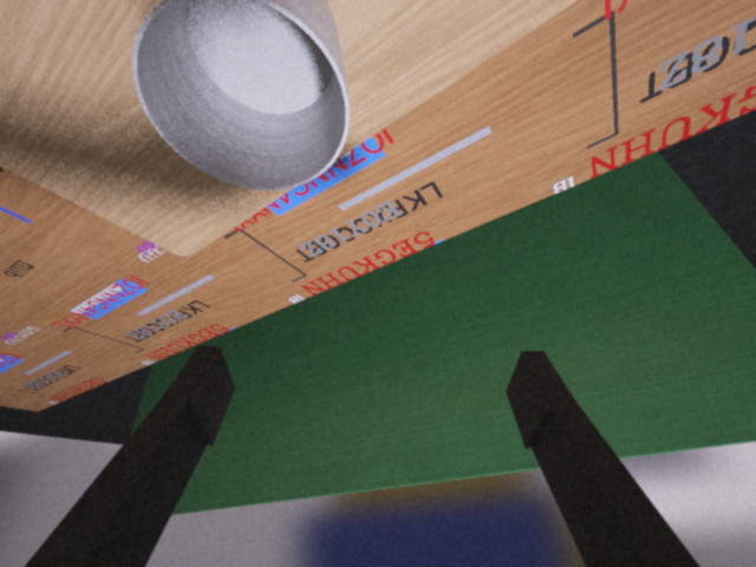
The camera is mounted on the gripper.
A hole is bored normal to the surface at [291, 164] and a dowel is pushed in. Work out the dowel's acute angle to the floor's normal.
~88°.

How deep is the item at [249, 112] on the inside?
~83 millimetres.

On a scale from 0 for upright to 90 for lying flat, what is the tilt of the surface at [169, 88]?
~3°.

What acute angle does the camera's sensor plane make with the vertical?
~34°.

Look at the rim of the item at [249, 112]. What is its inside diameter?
~108 millimetres.

